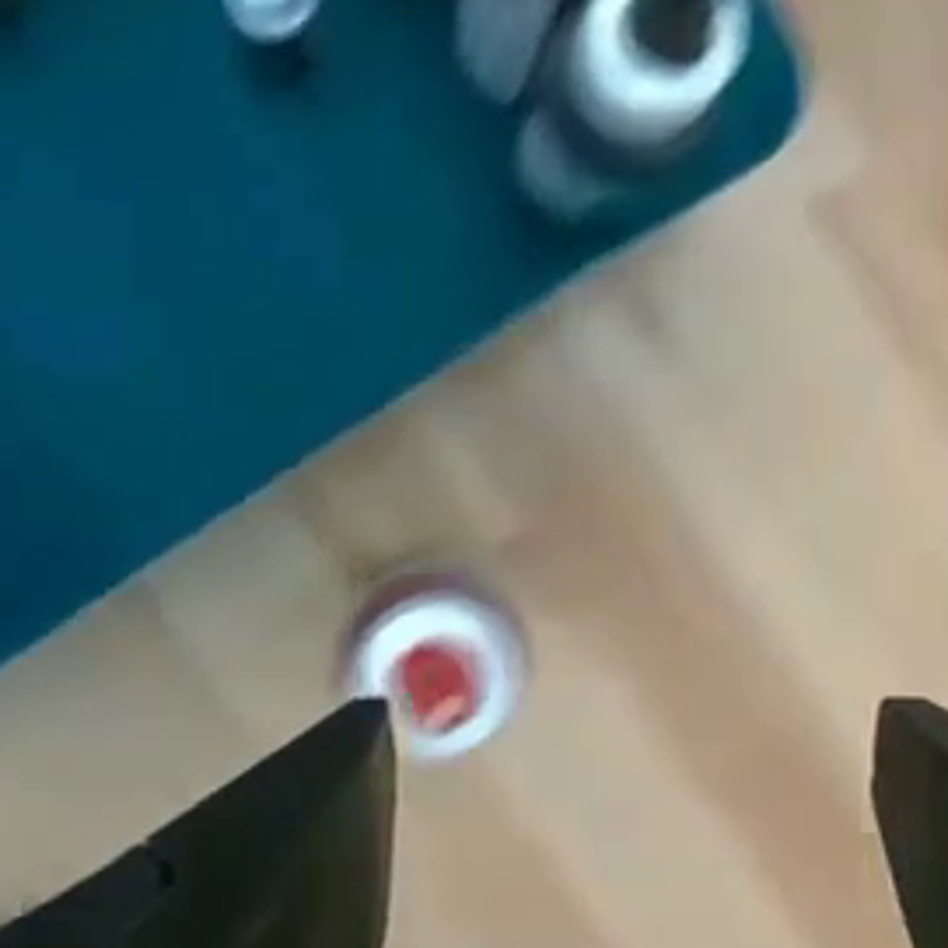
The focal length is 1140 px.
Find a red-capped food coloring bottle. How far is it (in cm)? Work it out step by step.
Location: (435, 638)
Endpoints: (376, 593), (501, 725)
Apparent size = √((501 - 376)² + (725 - 593)²) = 182 px
Physical size ≈ 4.6 cm
Distance from the camera = focal length × physical size / apparent size = 1140 × 4.6 / 182 = 28.8 cm
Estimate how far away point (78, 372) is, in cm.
28.2
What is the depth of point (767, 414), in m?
0.30
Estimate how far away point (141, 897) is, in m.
0.07
